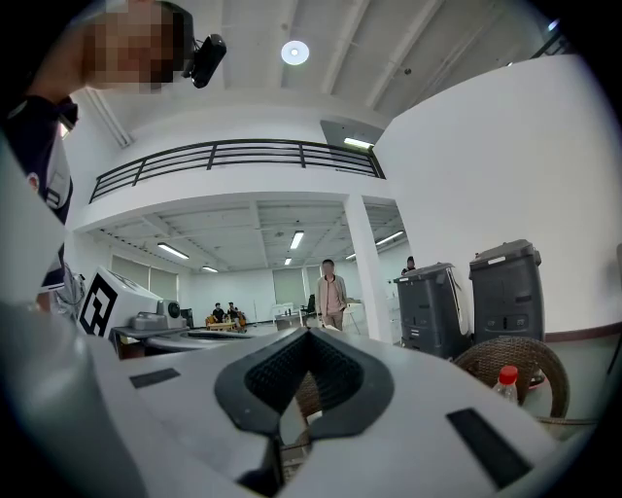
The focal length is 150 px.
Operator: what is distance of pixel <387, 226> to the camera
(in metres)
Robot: 3.980 m
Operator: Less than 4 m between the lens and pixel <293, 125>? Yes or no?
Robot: yes
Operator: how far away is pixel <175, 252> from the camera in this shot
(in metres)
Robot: 2.663 m
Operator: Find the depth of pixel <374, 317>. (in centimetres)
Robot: 163.9 cm
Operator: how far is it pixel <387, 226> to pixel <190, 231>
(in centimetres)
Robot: 495.6 cm
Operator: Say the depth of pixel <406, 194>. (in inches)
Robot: 77.9 in
